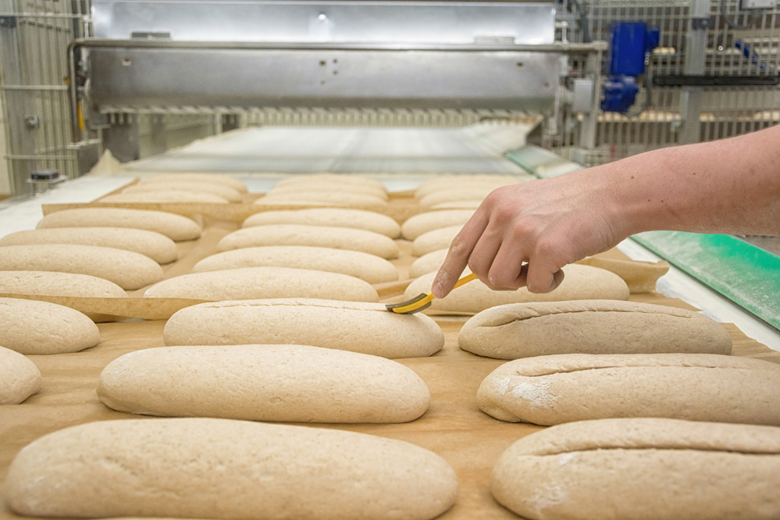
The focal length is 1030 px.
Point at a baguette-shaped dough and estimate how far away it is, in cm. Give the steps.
Location: (264, 384)
Opposite edges: (100, 377), (429, 394)
Size in the image = √((429 - 100)² + (394 - 377)²) = 329 px
Actual size ≈ 32.6 cm
Depth = focal length · actual size / size in the image = 1030 · 32.6 / 329 = 102.1 cm
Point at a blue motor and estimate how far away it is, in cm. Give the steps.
Location: (627, 63)
Opposite edges: (613, 112), (639, 22)
Size in the image = √((639 - 613)² + (112 - 22)²) = 94 px
Actual size ≈ 25.2 cm
Depth = focal length · actual size / size in the image = 1030 · 25.2 / 94 = 276.1 cm
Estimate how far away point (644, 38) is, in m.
2.771
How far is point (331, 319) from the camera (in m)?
1.163
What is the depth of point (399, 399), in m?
1.013
